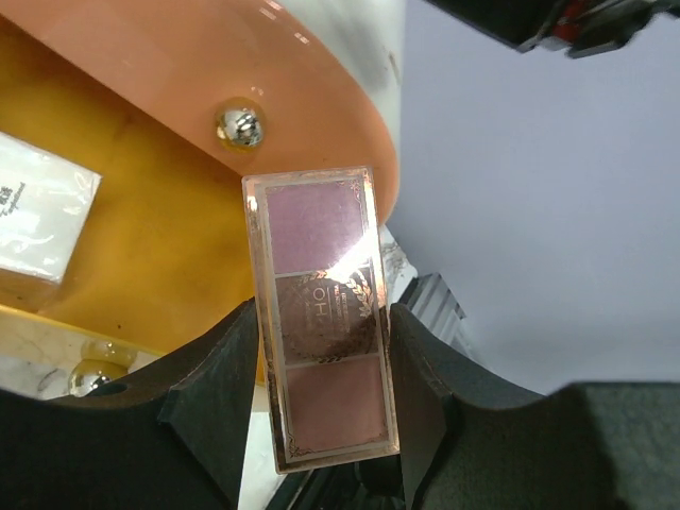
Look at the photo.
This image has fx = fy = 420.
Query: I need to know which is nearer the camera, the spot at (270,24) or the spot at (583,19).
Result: spot at (583,19)
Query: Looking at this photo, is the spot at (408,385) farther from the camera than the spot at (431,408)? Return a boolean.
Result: True
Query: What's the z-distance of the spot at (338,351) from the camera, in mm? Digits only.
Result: 147
